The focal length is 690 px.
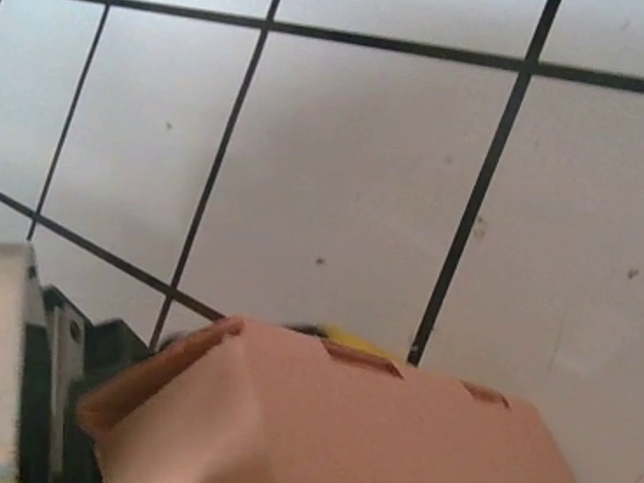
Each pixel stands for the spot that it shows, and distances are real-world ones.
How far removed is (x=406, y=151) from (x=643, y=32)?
67mm

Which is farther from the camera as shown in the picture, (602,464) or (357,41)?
(357,41)

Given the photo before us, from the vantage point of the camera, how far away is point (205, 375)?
11.2 cm

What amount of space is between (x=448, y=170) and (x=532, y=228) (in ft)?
0.099

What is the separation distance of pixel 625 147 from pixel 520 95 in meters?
0.032

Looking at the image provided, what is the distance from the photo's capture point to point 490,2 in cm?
19.7

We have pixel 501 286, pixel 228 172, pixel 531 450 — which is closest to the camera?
pixel 531 450

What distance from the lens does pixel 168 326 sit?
0.809ft

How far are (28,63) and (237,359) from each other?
28.3 centimetres

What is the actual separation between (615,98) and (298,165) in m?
0.097

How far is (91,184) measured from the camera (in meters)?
0.290

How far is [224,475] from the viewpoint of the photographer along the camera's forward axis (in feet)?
0.328

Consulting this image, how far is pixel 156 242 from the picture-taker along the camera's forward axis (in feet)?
0.849

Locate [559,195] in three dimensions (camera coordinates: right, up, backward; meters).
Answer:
(0.059, 0.011, -0.174)

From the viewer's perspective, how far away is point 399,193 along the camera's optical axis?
0.661ft

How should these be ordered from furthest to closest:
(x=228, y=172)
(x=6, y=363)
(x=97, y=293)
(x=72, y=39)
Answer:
(x=72, y=39) > (x=97, y=293) > (x=228, y=172) > (x=6, y=363)

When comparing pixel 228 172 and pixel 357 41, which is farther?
pixel 228 172

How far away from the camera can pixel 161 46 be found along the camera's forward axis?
11.00 inches

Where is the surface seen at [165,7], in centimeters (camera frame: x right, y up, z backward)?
(-6.3, 9.3, -28.3)

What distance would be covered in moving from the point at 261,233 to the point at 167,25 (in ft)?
0.348

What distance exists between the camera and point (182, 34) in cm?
27.3

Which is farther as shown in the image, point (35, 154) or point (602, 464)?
point (35, 154)

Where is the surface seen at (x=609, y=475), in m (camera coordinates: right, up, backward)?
(0.065, -0.053, -0.154)
